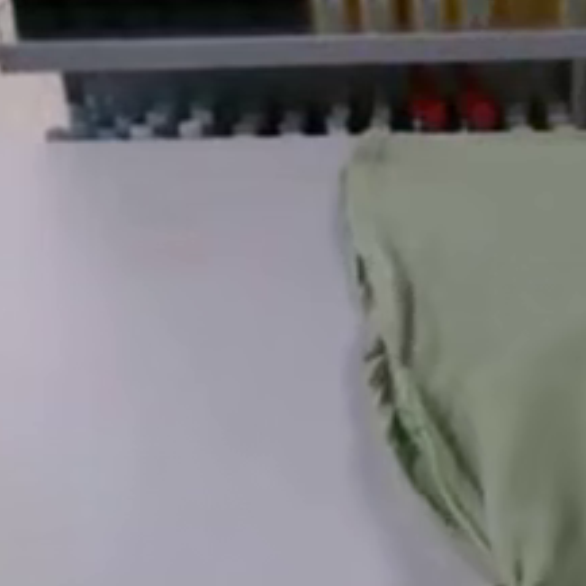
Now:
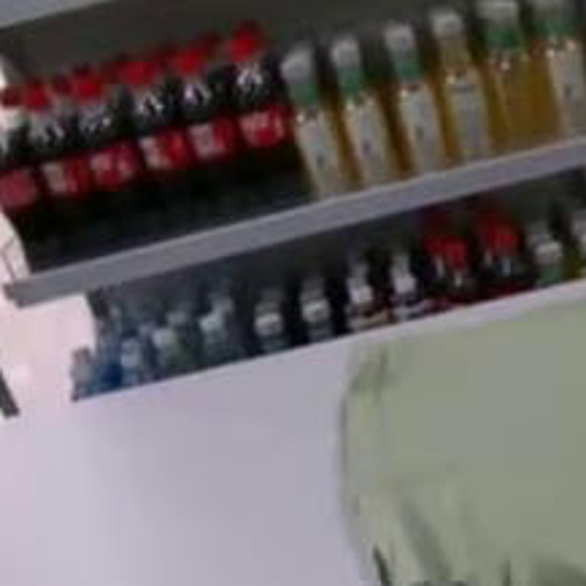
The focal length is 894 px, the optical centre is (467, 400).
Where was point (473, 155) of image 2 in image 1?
[471, 24]
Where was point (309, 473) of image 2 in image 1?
[299, 223]
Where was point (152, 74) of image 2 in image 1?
out of view
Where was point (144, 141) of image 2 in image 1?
out of view
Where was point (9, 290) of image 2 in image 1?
out of view
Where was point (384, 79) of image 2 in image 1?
out of view
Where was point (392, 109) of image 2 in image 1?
out of view
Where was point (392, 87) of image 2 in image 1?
out of view
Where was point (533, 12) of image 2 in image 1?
out of view
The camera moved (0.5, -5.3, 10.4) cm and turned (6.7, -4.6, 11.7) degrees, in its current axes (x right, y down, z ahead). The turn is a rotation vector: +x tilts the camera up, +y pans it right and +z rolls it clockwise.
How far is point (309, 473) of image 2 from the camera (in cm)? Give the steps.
In image 1: (299, 223)
Lens distortion: small
Without the rotation = (299, 223) rotated by (-6.7, 4.6, -11.7) degrees = (353, 360)
Parallax in y = 360 − 473 = -113 px
Pixels from centre = 360 − 400 = -40 px
Depth = (focal length × move down − pixels from centre × move ahead) / parallax = (894 × (-5.3) − (-40) × 10.4) / (-113) = (-4738.2 − (-416)) / (-113) = -4322.2 / (-113) = 38.2 cm
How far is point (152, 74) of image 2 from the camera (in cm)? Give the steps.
In image 1: out of view, so can't triangulate
Estimated depth ≈ 120.9 cm
